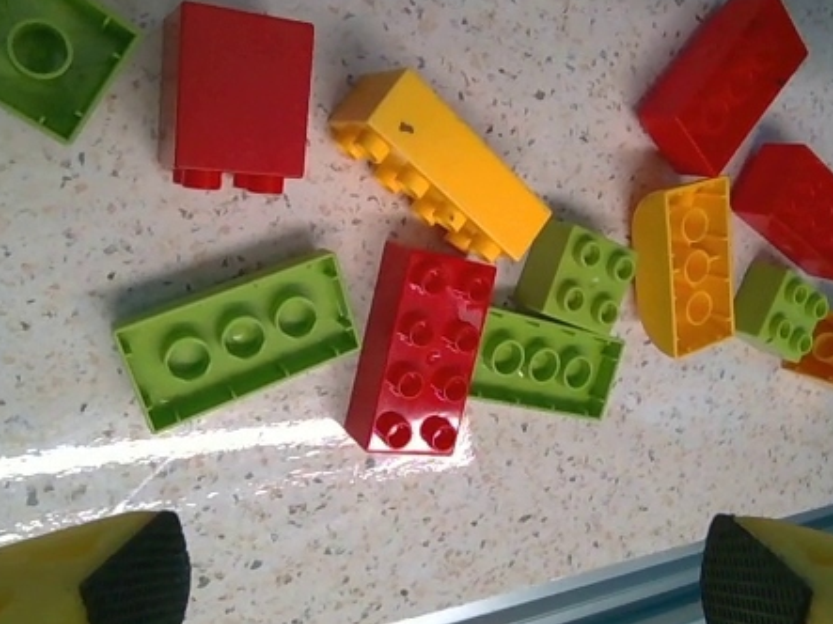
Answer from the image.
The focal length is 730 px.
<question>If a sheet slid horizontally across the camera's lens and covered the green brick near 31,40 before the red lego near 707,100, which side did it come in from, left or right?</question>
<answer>left</answer>
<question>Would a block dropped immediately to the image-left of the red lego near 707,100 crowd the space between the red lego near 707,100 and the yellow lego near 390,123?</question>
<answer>yes</answer>
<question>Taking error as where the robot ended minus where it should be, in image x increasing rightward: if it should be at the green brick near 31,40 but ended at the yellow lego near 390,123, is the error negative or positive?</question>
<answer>positive</answer>
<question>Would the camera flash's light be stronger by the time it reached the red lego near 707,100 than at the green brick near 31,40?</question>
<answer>no</answer>
